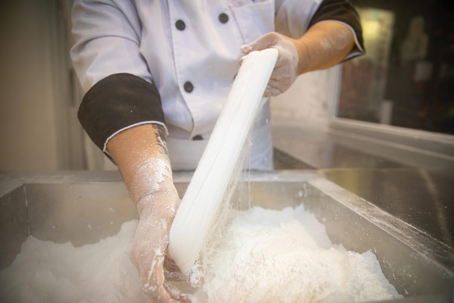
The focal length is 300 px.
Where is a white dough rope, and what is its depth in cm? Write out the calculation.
Position in the image: (219, 159)
Opposite edges: (177, 264), (264, 50)
Size in the image = sqrt((264 - 177)^2 + (264 - 50)^2) = 231 px
Real size: about 37.0 cm
Distance = focal length * real size / size in the image = 300 * 37.0 / 231 = 48.1 cm
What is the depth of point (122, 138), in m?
0.562
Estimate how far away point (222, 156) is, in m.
0.488
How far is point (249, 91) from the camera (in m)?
0.550
